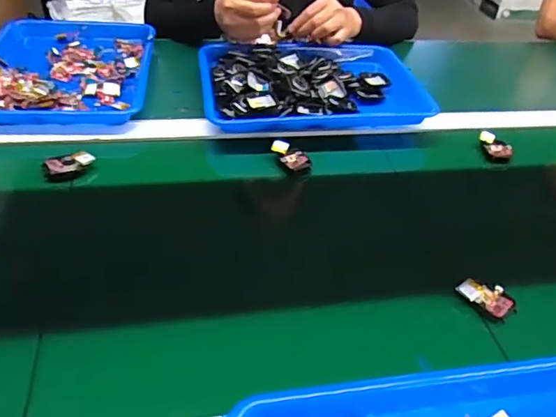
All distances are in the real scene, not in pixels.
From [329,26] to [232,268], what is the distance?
571mm

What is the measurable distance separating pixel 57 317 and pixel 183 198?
1.124ft

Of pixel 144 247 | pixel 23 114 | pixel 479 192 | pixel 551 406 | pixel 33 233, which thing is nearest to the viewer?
pixel 551 406

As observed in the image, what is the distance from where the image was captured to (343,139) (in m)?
0.724

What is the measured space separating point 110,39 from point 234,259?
1.718ft

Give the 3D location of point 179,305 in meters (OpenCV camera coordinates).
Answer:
(-0.213, 0.211, 1.098)

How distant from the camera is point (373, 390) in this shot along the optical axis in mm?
413

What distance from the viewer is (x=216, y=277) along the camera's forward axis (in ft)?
3.701

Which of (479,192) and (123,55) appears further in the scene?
(479,192)

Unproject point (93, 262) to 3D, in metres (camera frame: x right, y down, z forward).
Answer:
(-0.369, 0.108, 1.015)

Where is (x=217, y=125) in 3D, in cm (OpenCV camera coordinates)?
(-8.0, -11.0, 67.1)

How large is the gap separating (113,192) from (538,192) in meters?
1.077

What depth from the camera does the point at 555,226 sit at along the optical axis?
1.348m

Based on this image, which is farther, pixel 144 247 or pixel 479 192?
pixel 479 192

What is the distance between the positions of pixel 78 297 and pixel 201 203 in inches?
12.30

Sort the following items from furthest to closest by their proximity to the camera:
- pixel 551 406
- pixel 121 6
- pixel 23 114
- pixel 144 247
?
pixel 121 6, pixel 144 247, pixel 23 114, pixel 551 406

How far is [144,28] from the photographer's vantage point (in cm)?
86.2

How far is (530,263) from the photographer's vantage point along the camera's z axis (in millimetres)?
1447

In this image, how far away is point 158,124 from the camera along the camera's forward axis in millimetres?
680

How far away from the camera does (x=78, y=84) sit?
29.03 inches

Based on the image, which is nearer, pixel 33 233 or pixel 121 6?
pixel 33 233

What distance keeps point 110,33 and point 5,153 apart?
267mm

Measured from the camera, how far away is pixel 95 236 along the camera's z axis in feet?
3.331
